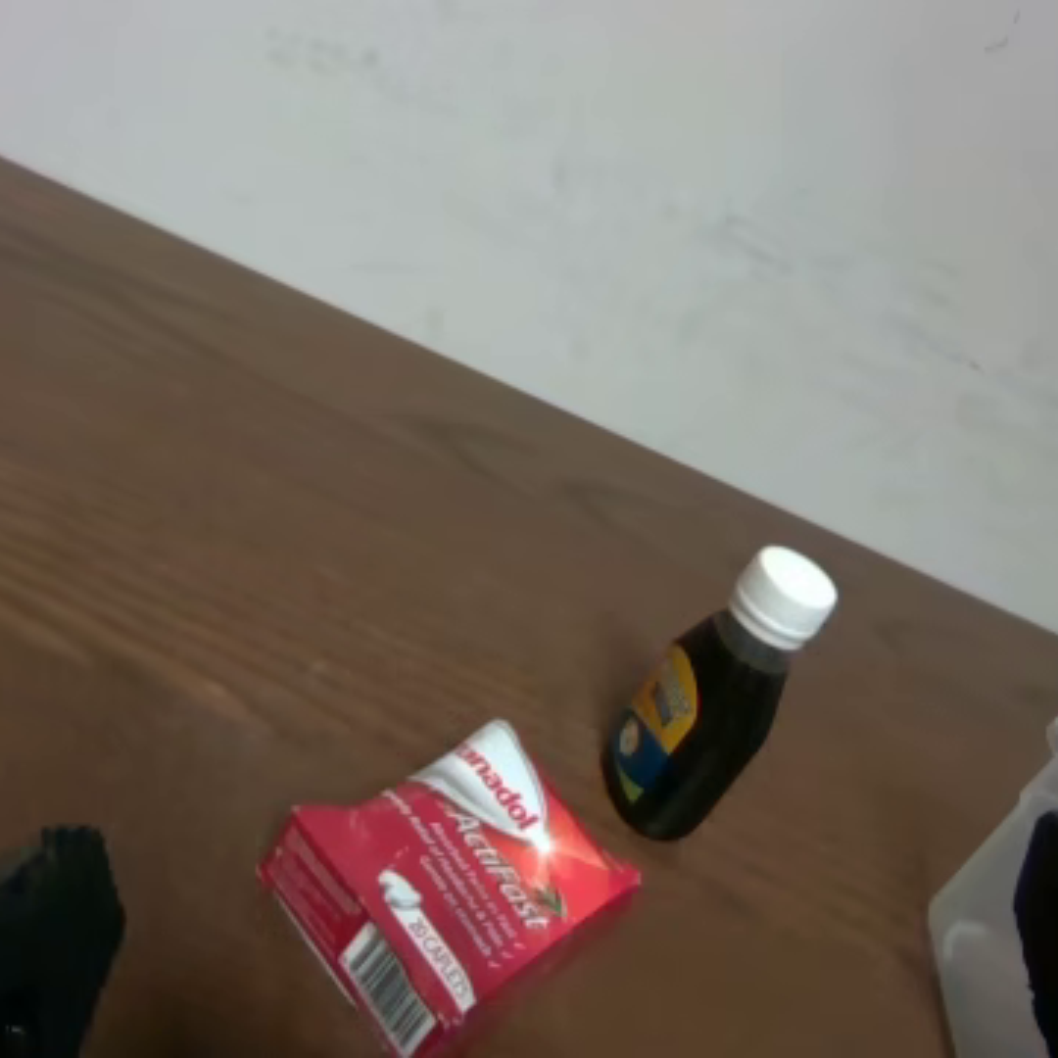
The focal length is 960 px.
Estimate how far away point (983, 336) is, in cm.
57.0
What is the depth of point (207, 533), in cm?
38.1
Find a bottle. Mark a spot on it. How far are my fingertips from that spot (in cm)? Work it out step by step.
Where the fingertips would meet: at (535, 869), depth ≈ 9.5 cm
Bottle: at (692, 730), depth ≈ 32.4 cm
Forward = object depth - fingertip depth = 32.4 - 9.5 = 22.9 cm
Right of the fingertips ≈ 5.1 cm
Down from the fingertips ≈ 3.4 cm
Total distance = √(forward² + right² + down²) = √(22.9² + 5.1² + 3.4²) = 23.7 cm
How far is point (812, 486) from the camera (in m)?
0.63
